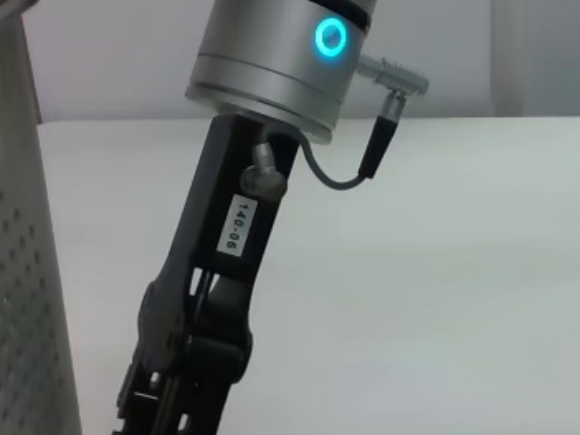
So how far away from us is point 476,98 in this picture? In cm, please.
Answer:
84.6 cm
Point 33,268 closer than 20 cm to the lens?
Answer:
no
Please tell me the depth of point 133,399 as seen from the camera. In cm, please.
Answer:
34.7 cm
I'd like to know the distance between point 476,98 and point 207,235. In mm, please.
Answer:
559 mm
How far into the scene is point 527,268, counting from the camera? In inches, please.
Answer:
22.1 in
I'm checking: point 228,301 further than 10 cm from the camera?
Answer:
yes
